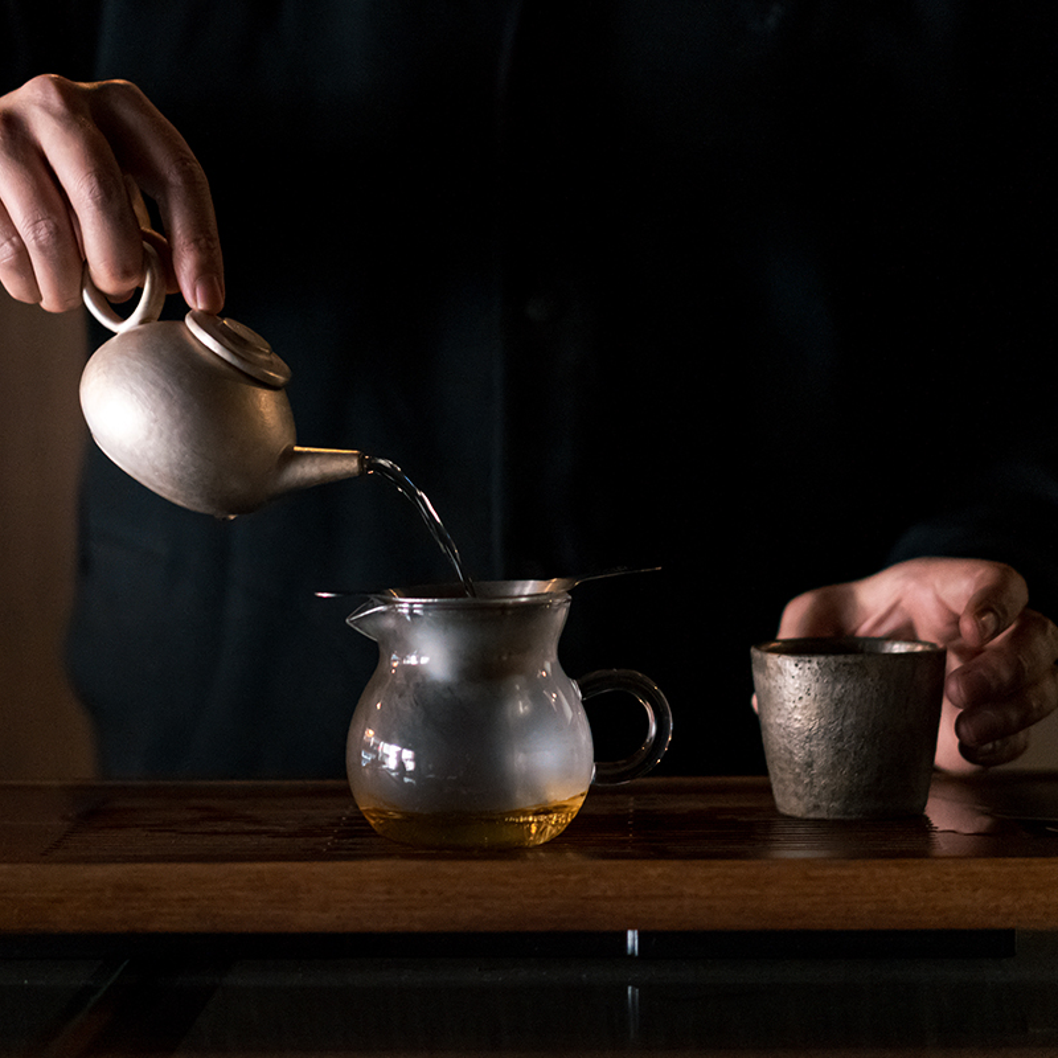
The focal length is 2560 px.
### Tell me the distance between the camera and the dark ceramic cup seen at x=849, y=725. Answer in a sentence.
The depth is 96.6 centimeters.

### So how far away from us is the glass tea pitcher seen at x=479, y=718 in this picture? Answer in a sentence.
That's 93.0 centimeters.

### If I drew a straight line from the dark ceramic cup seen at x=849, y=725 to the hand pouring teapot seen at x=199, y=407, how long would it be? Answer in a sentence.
They're about 27.1 centimeters apart.

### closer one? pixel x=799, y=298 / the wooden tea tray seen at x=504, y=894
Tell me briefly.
Closer: the wooden tea tray seen at x=504, y=894

